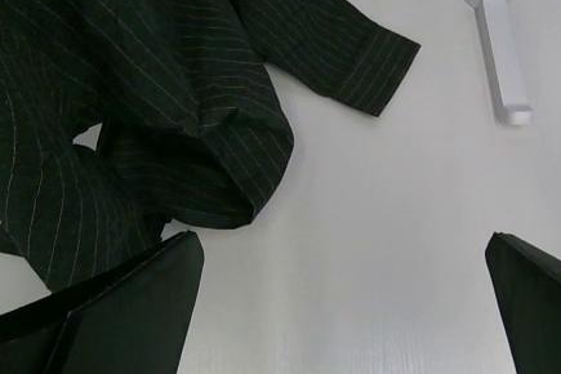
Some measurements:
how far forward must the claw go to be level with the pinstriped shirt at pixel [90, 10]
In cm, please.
Roughly 15.5 centimeters

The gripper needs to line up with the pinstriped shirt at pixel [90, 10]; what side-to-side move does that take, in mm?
Left 136 millimeters

